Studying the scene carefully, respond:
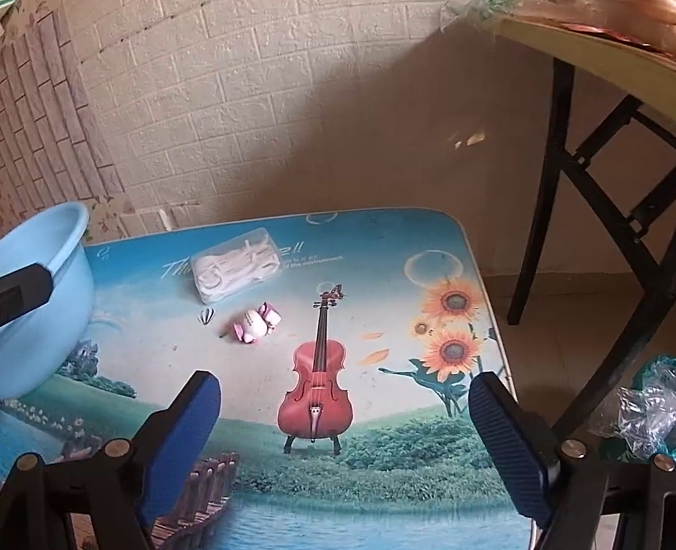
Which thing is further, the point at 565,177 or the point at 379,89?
the point at 565,177

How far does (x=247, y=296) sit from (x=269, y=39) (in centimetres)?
56.6

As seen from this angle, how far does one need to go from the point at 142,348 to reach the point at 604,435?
0.656 m

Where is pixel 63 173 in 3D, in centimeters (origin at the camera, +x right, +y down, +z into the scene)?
(-86.8, -31.9, 84.7)

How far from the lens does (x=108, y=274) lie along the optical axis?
36.6cm

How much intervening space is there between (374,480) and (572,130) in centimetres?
73.0

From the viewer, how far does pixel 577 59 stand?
0.590 ft

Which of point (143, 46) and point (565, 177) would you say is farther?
point (565, 177)

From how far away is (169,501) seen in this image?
2.67 inches

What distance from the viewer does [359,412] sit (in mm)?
205

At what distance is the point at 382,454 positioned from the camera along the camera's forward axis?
0.181 meters

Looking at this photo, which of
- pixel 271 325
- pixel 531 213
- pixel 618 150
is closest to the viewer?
pixel 271 325

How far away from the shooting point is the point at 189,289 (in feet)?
1.046

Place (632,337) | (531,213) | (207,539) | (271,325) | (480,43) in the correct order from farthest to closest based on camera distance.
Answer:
(531,213), (480,43), (632,337), (271,325), (207,539)

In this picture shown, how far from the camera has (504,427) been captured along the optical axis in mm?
83

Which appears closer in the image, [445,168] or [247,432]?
[247,432]

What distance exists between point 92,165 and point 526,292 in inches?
48.78

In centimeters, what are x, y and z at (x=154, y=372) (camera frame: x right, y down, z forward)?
(-14.4, 7.6, 24.6)

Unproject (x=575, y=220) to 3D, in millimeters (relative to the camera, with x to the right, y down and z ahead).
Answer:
(611, -141, 766)

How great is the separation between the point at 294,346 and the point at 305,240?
132mm

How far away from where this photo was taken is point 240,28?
57.3 centimetres

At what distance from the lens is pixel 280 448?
19.1cm

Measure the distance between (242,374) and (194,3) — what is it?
28.68 inches
